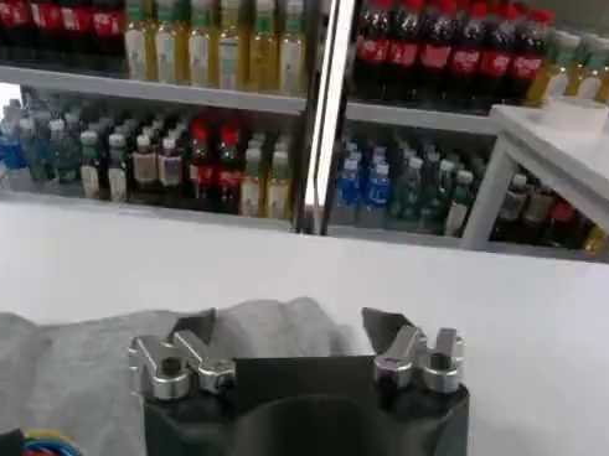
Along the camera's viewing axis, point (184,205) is 1111 mm out.
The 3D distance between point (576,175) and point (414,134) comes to 674 mm.
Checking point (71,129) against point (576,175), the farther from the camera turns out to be point (71,129).
